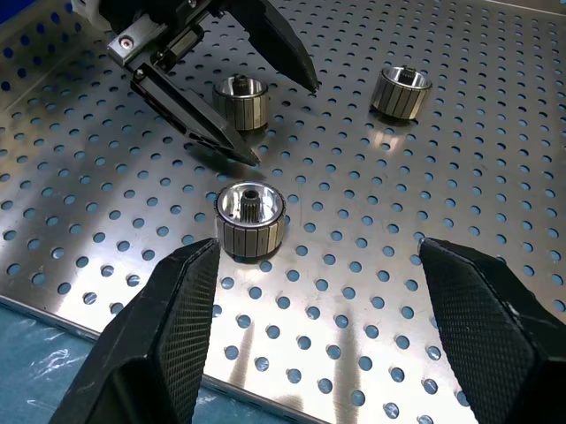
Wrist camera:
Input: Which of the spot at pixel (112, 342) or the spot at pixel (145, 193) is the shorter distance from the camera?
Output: The nearer one is the spot at pixel (112, 342).
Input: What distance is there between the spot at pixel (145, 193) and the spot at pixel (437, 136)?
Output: Somewhere around 7.7 inches.
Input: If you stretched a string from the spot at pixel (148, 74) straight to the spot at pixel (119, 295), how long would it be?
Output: Close to 4.4 inches.
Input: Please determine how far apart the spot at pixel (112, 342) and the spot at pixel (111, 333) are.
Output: Roughly 0.1 inches.
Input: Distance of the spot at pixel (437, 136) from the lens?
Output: 9.4 inches, roughly.
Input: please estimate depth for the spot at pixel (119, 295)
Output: Estimated at 6.8 inches.
